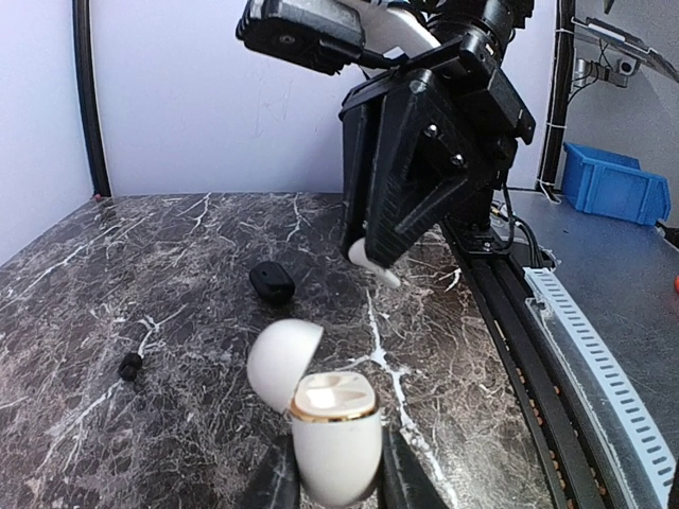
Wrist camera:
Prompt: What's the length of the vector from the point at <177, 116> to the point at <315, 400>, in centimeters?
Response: 75.6

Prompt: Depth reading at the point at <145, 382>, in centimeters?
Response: 26.8

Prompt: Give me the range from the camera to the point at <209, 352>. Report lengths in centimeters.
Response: 30.5

